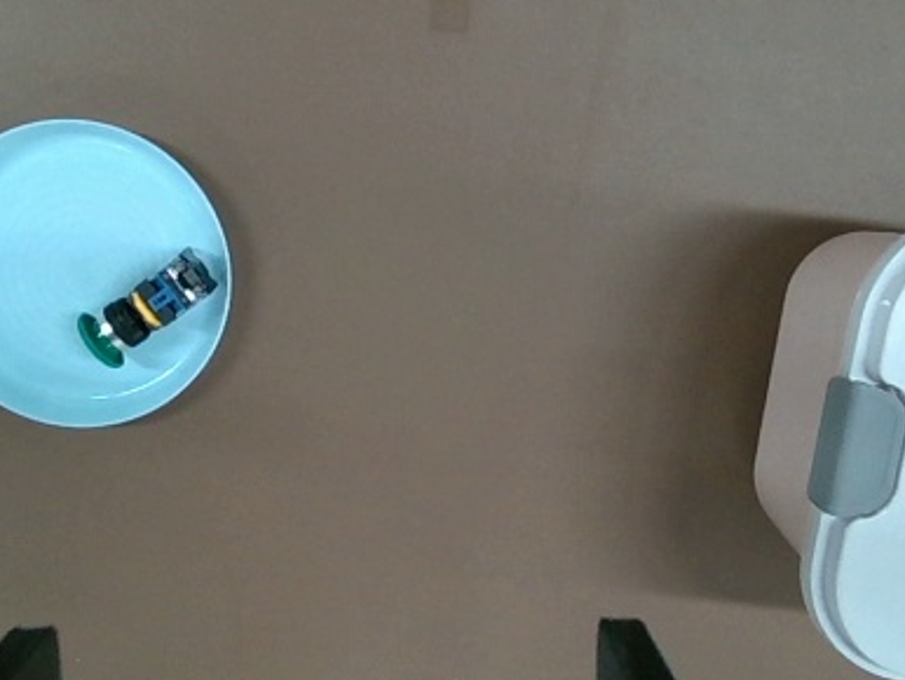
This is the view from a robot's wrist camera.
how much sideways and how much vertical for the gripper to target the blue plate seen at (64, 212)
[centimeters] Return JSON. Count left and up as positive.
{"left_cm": 18.8, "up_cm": 7.8}

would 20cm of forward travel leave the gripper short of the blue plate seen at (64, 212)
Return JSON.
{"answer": true}

